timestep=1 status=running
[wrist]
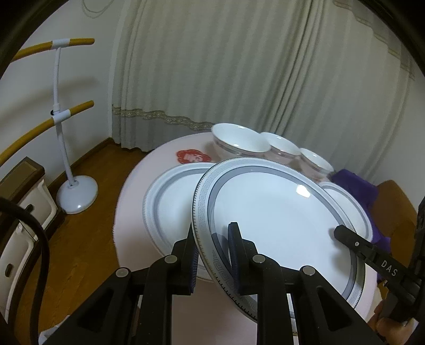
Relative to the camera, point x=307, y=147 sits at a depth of one hundred seventeen centimetres.
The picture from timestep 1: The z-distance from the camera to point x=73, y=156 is one hundred ten centimetres.
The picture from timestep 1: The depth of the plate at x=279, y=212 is seventeen centimetres.
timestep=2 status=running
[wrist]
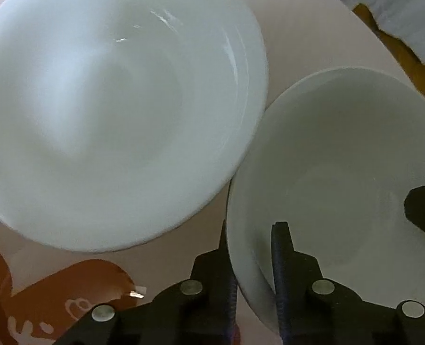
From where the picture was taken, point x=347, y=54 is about sixteen centimetres away.
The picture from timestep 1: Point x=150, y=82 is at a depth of one hundred eleven centimetres.
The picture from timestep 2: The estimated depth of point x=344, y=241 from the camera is thirteen centimetres.
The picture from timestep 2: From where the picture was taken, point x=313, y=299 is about seven centimetres away.
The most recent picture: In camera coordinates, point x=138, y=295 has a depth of thirteen centimetres.
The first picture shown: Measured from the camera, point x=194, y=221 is eleven centimetres away.
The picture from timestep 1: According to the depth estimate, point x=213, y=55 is ninety-two centimetres from the camera.
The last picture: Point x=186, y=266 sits fourteen centimetres from the camera.
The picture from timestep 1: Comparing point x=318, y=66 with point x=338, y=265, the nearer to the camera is point x=338, y=265.
